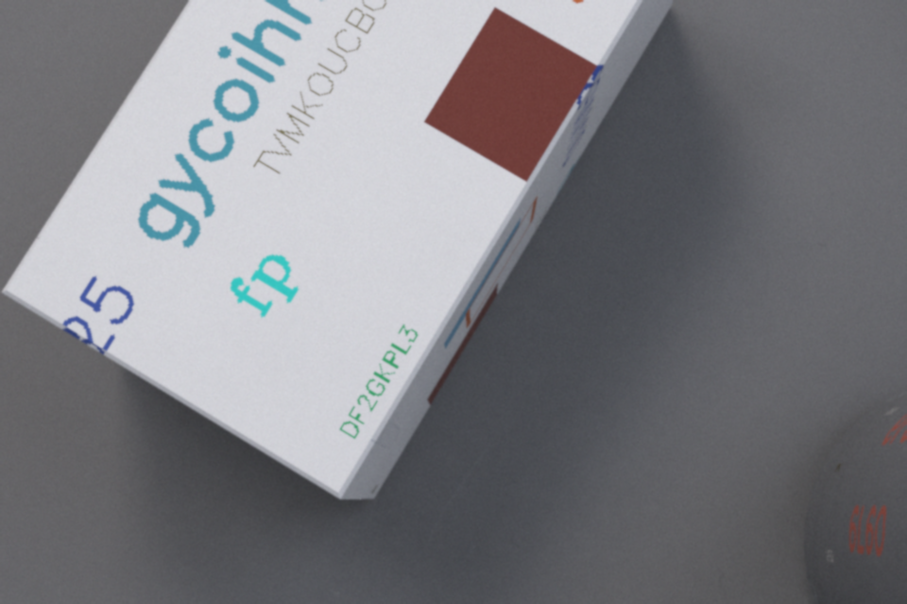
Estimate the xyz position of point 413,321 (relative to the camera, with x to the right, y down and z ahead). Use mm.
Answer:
(-7, 3, 252)

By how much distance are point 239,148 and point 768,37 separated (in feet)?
0.47

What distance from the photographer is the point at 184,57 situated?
0.848ft

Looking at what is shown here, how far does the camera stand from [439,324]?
25.2 cm

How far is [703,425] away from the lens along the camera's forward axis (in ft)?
1.08

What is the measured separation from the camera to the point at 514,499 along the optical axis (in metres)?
0.33

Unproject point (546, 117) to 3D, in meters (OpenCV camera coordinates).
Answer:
(0.016, -0.032, 0.256)

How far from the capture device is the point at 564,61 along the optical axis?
257 mm

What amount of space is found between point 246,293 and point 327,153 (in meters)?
0.03

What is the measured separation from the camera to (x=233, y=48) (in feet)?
0.85

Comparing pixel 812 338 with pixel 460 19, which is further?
pixel 812 338

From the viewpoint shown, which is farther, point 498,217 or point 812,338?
point 812,338

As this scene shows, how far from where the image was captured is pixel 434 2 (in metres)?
0.26

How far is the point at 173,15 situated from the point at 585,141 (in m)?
0.10

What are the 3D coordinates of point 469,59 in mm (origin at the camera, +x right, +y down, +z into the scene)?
(3, -42, 257)

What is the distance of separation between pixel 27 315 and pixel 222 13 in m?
0.11

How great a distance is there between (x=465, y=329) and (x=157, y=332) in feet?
0.24

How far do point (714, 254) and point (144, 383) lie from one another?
0.13 meters

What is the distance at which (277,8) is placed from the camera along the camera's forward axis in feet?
0.85

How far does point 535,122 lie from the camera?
256 millimetres
